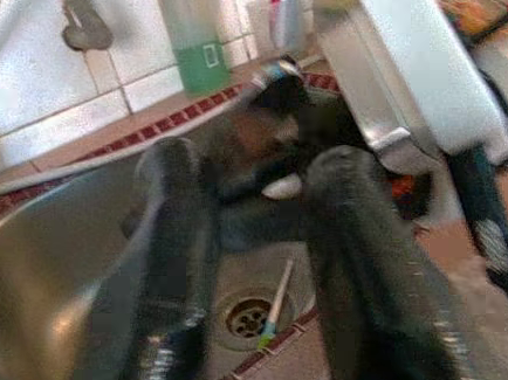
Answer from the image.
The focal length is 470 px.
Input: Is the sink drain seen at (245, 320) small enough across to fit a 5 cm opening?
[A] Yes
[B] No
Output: A
